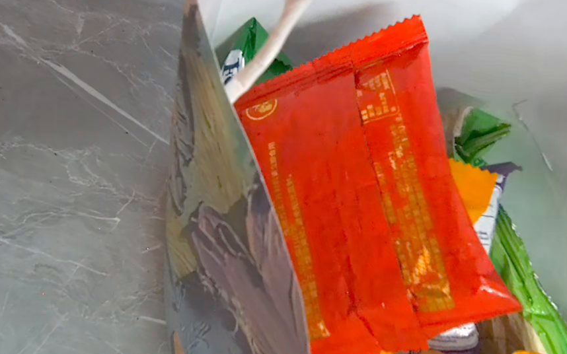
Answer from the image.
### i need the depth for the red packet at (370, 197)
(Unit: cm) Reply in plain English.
Looking through the camera, the red packet at (370, 197) is about 13.5cm away.

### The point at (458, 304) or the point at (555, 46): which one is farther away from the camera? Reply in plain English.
Between the point at (555, 46) and the point at (458, 304), the one that lies farther from the camera is the point at (555, 46).

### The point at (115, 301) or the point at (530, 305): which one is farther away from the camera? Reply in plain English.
From the camera's viewpoint, the farther of the point at (115, 301) and the point at (530, 305) is the point at (115, 301).

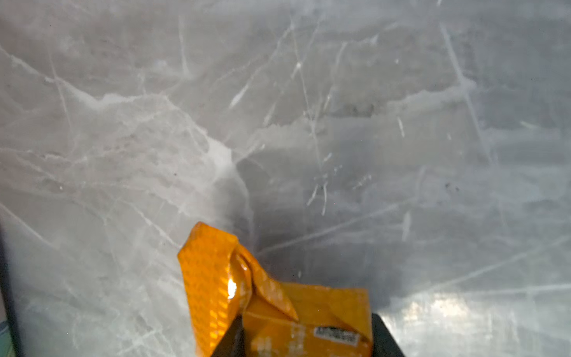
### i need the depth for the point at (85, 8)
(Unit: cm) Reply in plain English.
Looking through the camera, the point at (85, 8) is about 12.8cm away.

